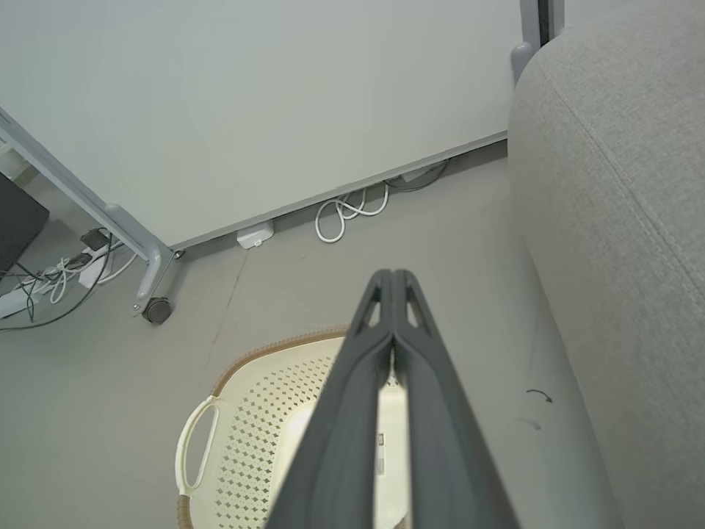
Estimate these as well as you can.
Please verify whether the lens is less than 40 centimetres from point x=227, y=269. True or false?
False
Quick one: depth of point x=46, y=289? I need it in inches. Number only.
51.9
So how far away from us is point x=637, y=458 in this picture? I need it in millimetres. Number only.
191
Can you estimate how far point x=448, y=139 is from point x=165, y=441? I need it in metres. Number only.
0.790
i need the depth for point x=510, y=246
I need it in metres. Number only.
0.618
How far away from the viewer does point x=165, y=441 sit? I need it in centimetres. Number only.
67.8
